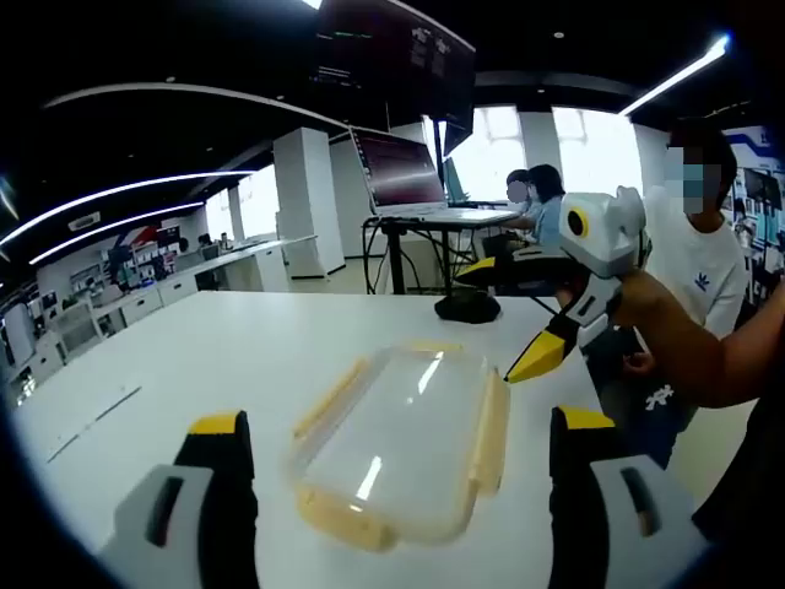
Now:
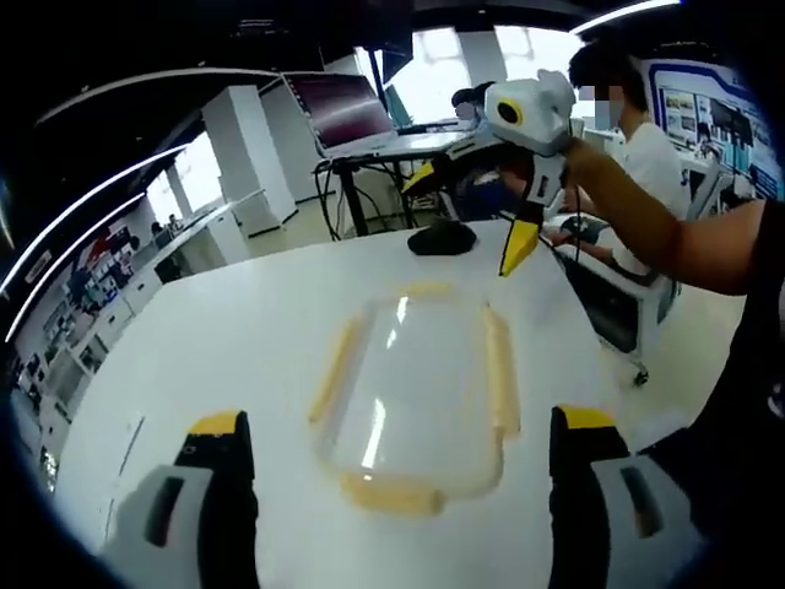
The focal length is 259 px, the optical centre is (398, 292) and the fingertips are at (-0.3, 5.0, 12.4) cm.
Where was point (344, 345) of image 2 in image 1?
[348, 379]
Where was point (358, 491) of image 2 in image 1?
[317, 507]
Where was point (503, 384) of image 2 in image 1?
[490, 441]
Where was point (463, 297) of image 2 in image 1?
[472, 360]
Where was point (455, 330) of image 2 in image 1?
[457, 388]
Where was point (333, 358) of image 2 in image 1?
[334, 386]
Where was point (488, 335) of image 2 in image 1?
[487, 396]
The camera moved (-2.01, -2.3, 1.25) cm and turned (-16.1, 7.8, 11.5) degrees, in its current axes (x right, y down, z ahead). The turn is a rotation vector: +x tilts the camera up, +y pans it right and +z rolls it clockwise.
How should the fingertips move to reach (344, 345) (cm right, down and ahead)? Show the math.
Match in image 1: (348, 379)
Lens distortion: too large to triangulate
Depth by eye ≈ 24.2 cm
Right of the camera ≈ -5.3 cm
Down from the camera ≈ 5.0 cm
From the fingertips = (right, down, depth) − fingertips = (-5.3, 5.0, 24.2) − (-0.3, 5.0, 12.4) = (-5.0, 0.0, 11.8) cm
Is that point where the fingertips would close? no
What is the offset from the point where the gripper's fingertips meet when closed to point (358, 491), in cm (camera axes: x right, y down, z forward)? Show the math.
Match in image 1: (317, 507)
Lens distortion: too large to triangulate
Depth by eye ≈ 13.4 cm
Right of the camera ≈ -2.7 cm
Down from the camera ≈ 13.2 cm
From the fingertips = (right, down, depth) − fingertips = (-2.7, 13.2, 13.4) − (-0.3, 5.0, 12.4) = (-2.4, 8.2, 1.0) cm
Is that point where the fingertips would close? no
